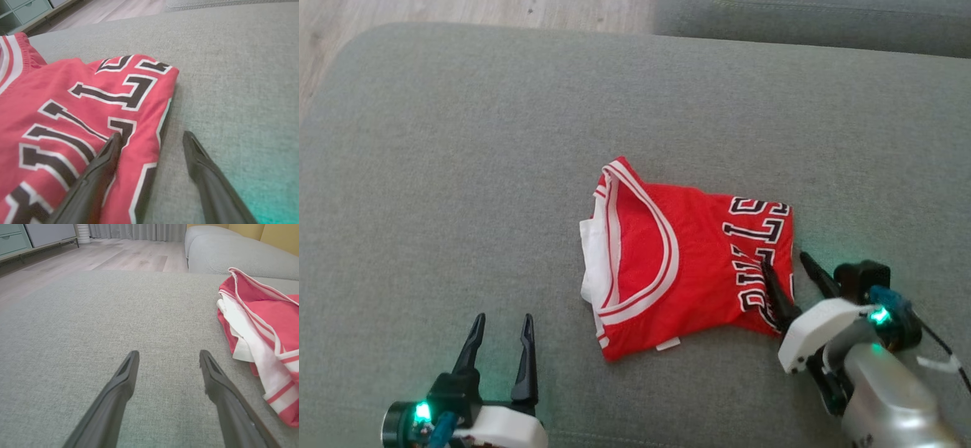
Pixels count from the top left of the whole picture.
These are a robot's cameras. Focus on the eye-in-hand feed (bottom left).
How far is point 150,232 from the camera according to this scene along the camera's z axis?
10.512 feet

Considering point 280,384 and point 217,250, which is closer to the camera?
point 280,384

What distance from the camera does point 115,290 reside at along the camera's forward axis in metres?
0.300

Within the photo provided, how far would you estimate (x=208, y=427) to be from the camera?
11.4 cm

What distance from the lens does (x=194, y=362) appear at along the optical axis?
6.17 inches

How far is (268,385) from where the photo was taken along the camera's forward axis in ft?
0.389

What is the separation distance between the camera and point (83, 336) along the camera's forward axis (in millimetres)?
200

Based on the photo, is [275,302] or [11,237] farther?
[11,237]

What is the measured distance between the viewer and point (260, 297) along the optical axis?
7.76 inches

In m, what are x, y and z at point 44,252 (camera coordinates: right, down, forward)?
(-1.506, -1.208, 2.384)

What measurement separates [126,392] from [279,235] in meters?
1.503

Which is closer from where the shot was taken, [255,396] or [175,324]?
[255,396]

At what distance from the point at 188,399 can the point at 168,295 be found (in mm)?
187

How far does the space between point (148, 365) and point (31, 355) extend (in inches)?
5.26

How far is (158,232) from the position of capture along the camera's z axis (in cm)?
316.8

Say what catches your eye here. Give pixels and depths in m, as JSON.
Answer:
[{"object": "garment", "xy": [296, 348], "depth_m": 0.120}]

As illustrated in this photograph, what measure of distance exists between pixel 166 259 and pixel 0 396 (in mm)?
2163

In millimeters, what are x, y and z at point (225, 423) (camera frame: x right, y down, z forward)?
(35, 41, 66)
